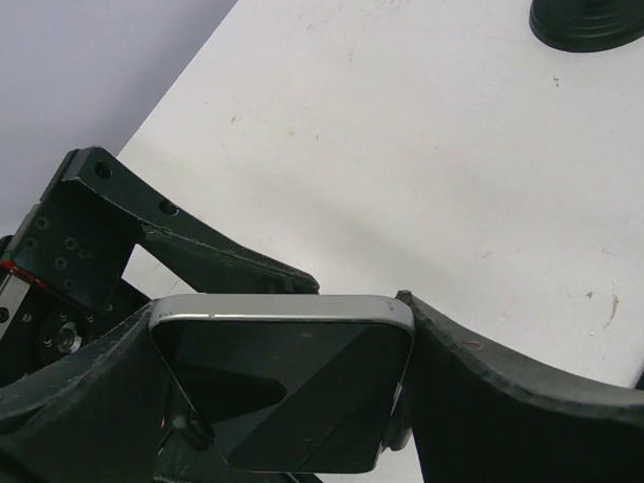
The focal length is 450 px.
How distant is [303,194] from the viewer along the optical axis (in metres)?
0.487

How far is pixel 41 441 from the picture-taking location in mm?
65

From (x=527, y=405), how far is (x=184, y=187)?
54.2 cm

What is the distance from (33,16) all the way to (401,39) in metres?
0.471

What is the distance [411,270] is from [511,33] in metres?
0.272

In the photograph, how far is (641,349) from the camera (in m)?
0.327

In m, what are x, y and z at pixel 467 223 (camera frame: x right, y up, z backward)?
(0.124, 0.016, -0.408)

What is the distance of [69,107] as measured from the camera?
0.637m

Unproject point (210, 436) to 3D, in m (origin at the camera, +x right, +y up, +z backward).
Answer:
(-0.041, -0.069, -0.157)

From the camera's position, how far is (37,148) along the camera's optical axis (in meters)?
0.633

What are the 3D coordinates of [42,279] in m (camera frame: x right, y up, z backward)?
(-0.110, -0.015, -0.166)

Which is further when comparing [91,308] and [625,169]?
[625,169]

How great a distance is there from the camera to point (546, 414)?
0.065 meters

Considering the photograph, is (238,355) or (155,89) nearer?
(238,355)

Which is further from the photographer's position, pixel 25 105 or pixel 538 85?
pixel 25 105

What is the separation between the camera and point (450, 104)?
468 millimetres

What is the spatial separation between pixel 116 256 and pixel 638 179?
0.389 m

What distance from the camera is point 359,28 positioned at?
563 mm

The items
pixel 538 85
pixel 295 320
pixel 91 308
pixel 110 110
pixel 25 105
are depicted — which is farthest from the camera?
pixel 110 110

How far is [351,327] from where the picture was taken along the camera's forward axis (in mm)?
118

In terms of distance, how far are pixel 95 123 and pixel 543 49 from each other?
608 millimetres

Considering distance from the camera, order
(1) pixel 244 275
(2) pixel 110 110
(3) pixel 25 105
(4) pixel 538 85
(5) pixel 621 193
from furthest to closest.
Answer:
(2) pixel 110 110 → (3) pixel 25 105 → (4) pixel 538 85 → (5) pixel 621 193 → (1) pixel 244 275

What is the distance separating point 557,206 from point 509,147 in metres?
0.071
